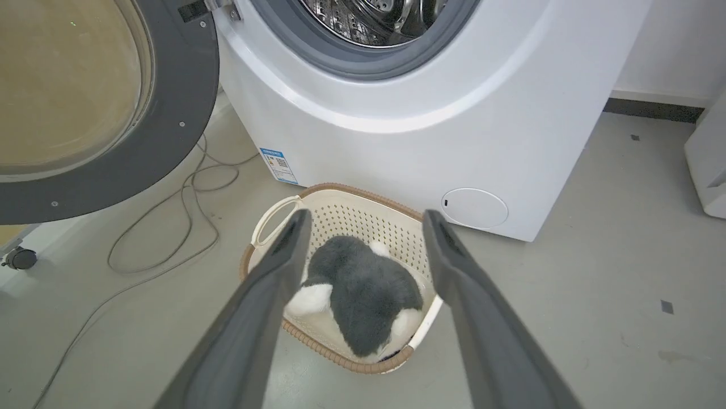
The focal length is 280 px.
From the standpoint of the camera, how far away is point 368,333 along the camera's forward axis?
14.69 inches

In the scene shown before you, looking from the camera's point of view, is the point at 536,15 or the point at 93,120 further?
the point at 93,120

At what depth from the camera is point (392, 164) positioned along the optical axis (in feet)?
1.636

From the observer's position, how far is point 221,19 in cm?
43.5

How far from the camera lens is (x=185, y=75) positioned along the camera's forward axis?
406 mm

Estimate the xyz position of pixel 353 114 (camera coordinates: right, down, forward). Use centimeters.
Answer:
(-1.3, -14.8, 47.2)

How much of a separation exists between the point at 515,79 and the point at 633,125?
0.650m

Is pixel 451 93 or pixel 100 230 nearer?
pixel 451 93

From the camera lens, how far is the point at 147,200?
0.840m

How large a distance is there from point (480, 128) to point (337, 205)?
0.282m

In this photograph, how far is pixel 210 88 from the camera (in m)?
0.443

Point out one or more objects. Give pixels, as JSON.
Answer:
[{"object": "white appliance", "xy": [709, 165]}, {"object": "loose cable", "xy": [170, 226]}]

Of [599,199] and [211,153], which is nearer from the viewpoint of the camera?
[599,199]

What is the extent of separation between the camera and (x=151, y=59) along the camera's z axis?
14.33 inches

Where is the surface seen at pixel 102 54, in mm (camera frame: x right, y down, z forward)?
(-318, -182, 329)

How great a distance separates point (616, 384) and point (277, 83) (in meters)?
0.698

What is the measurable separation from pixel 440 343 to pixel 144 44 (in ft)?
1.983

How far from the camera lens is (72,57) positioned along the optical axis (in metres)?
0.313
